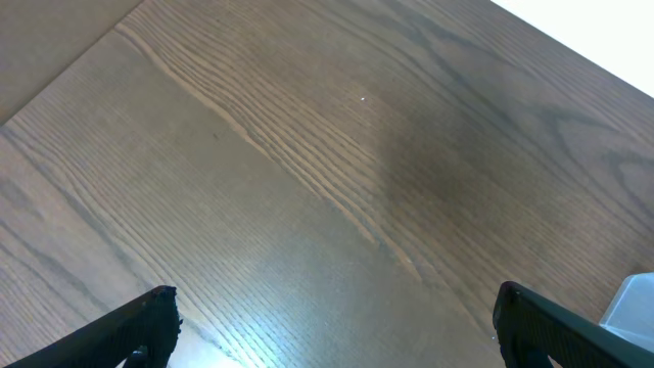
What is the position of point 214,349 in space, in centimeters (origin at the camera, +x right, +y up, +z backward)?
(-11.9, -17.0, -34.1)

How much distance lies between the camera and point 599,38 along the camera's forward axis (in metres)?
0.416

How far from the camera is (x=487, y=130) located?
15.65 inches

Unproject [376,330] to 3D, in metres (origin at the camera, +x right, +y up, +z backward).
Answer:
(0.049, -0.152, -0.344)

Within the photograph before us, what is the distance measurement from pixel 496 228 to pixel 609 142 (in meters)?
0.180

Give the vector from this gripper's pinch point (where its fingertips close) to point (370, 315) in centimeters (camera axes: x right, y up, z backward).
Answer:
(4.4, -10.4, -25.2)

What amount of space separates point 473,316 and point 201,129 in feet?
1.222

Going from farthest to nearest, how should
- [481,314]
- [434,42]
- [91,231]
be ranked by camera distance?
[434,42] → [91,231] → [481,314]

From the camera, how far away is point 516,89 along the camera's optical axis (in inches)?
16.16

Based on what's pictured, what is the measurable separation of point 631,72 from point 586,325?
503 millimetres

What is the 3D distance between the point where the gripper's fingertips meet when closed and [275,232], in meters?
0.282

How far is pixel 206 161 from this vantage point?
1.284 ft

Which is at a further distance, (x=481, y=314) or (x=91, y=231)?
(x=91, y=231)

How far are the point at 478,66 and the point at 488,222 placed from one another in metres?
0.198

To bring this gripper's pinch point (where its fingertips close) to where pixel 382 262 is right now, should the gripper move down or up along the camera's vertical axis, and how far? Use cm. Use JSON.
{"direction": "down", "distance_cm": 5.1}

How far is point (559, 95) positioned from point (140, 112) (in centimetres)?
52.0

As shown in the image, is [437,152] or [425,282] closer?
[425,282]

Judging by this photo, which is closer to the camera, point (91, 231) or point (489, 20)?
point (91, 231)

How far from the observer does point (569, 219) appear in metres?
0.370

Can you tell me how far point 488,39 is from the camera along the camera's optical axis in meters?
0.429

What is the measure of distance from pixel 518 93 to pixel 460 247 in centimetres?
20.9

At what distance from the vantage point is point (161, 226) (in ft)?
1.223

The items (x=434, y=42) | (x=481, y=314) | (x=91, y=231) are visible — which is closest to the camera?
(x=481, y=314)

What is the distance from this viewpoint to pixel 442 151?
15.41 inches

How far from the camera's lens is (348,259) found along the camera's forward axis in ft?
1.188

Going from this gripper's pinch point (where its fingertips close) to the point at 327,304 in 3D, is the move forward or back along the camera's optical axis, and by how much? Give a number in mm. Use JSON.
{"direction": "forward", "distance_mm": 255}

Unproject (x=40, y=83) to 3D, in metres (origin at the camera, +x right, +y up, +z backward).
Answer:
(-0.369, 0.129, -0.420)
